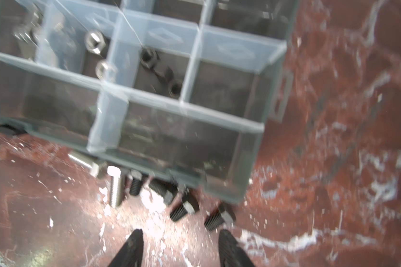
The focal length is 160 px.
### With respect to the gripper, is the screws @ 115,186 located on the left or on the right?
My answer: left.

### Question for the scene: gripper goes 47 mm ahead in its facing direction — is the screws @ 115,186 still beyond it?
yep

